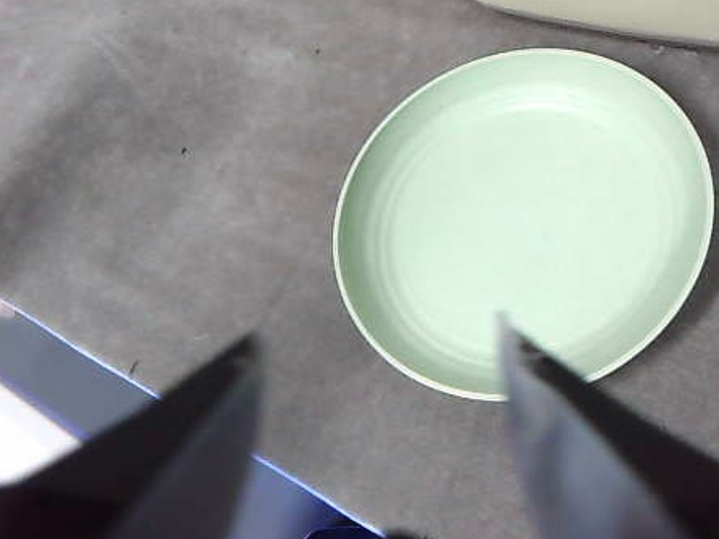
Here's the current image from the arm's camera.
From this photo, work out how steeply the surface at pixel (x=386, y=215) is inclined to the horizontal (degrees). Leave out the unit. 26
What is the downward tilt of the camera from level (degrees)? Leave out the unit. 58
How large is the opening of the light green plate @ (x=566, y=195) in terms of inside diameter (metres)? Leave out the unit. 0.186
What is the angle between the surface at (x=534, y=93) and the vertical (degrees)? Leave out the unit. 63
